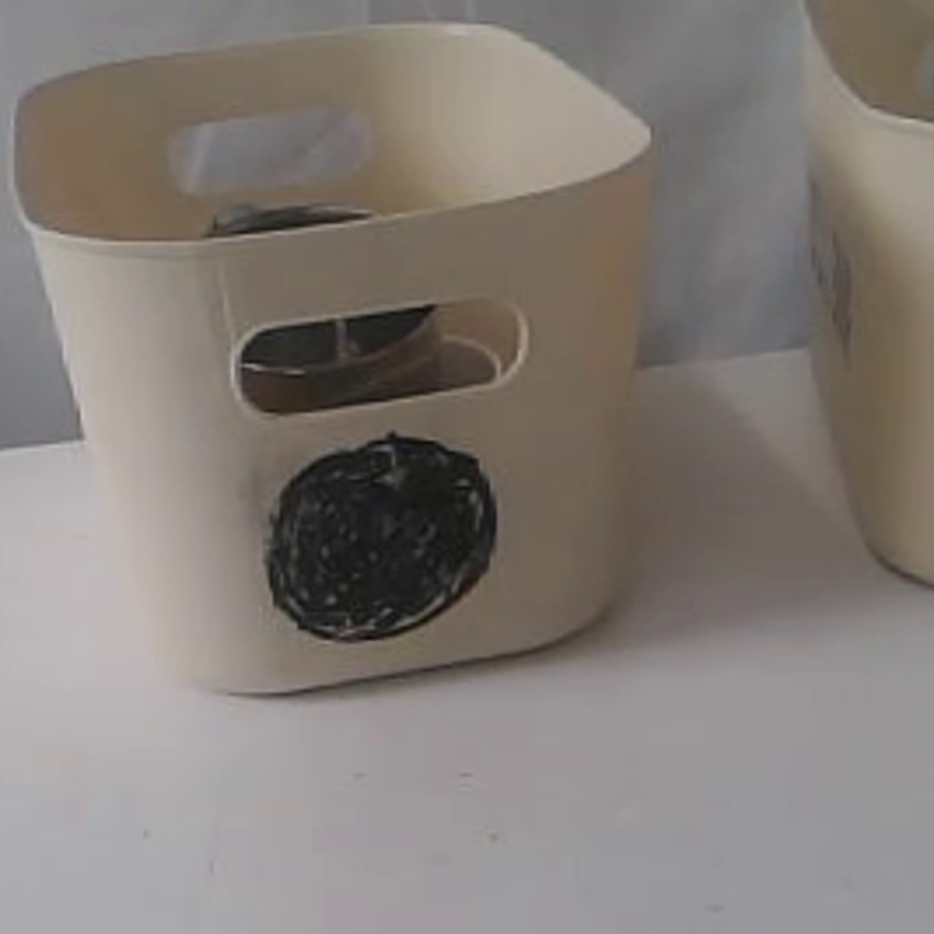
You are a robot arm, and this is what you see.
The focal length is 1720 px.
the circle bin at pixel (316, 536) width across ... 15.8cm.
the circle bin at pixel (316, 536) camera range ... 48.7cm.
